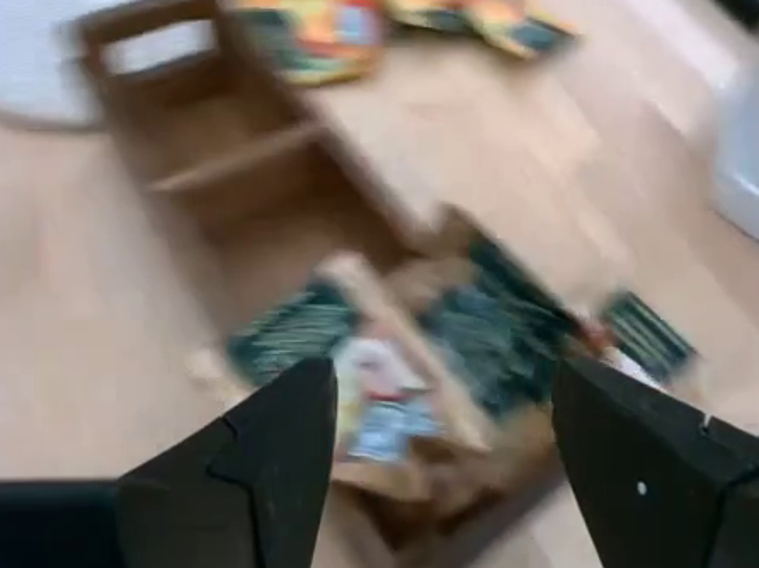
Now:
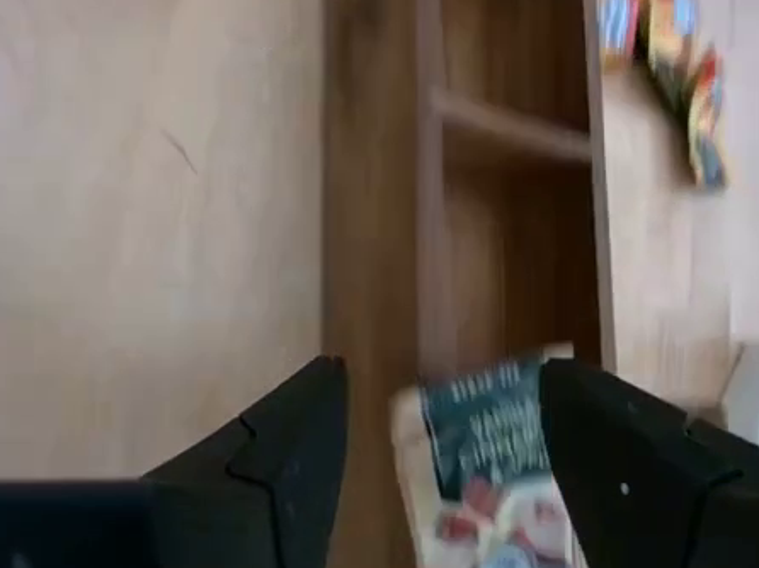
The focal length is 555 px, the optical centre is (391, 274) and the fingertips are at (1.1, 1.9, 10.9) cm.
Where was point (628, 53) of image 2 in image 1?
[384, 35]
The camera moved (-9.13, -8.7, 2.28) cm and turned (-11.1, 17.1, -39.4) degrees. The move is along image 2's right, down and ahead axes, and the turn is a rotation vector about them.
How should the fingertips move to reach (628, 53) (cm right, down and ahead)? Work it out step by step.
In image 1: (384, 35)
Lens distortion: small
With the camera's turn undone = (384, 35) rotated by (11.1, -17.1, 39.4) degrees = (430, -99)
Disparity in x = 430 − 628 = -198 px
Pixels from centre = 430 − 391 = 39 px
Depth = (focal length × move right − pixels from centre × move ahead) / disparity = (555 × (-9.13) − 39 × 2.28) / (-198) = (-5067.15 − 88.92) / (-198) = -5156.07 / (-198) = 26.0 cm
Right of the camera ≈ 11.3 cm
Down from the camera ≈ -10.5 cm
Offset = (right, down, depth) − fingertips = (11.3, -10.5, 26.0) − (1.1, 1.9, 10.9) = (10.2, -12.4, 15.1) cm
Is that point where the fingertips would close? no
